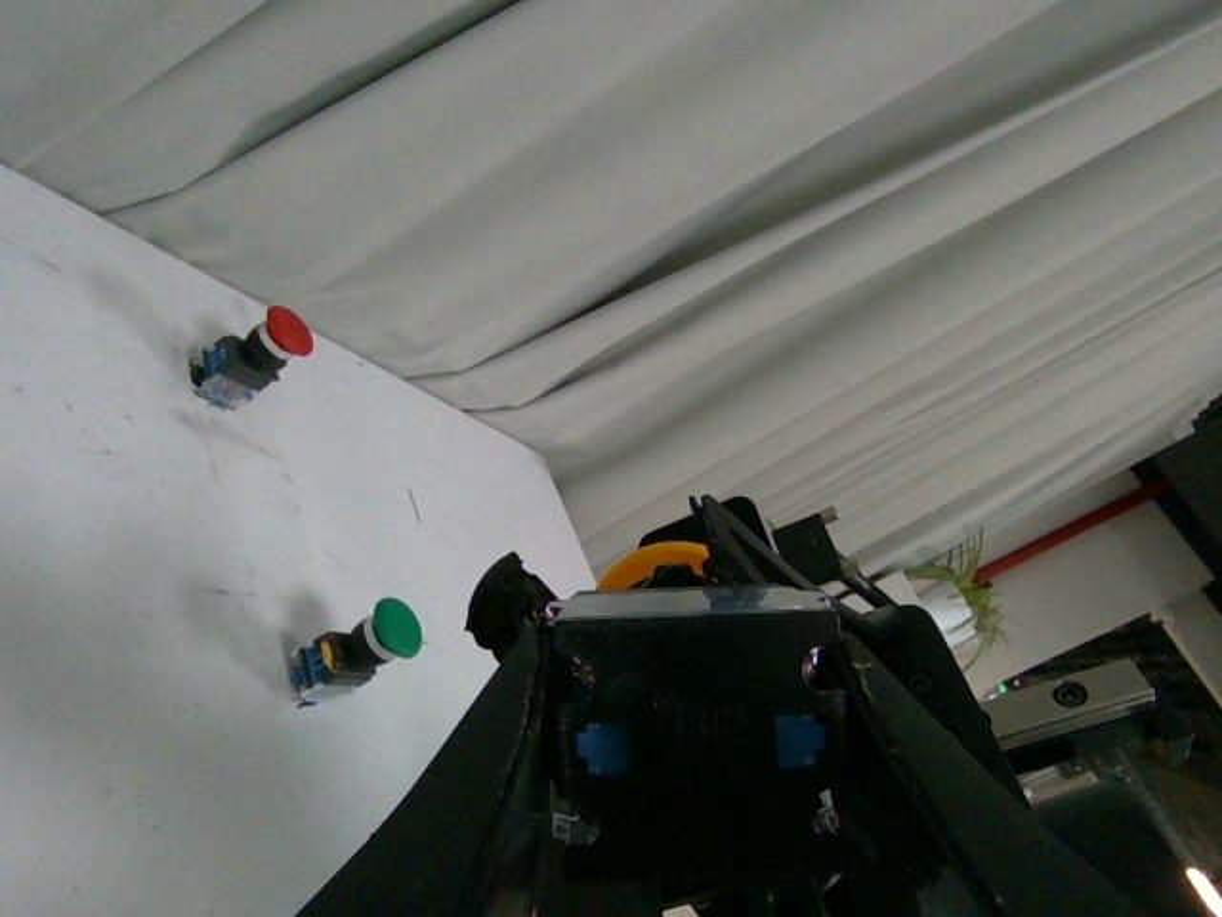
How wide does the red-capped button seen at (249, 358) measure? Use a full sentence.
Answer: In reality, the red-capped button seen at (249, 358) is 3.8 cm wide.
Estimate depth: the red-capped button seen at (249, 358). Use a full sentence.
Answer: Along the camera's viewing axis, the red-capped button seen at (249, 358) is 49.7 cm out.
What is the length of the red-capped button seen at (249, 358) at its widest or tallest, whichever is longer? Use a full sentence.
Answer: The longest side of the red-capped button seen at (249, 358) is approximately 8.5 cm.
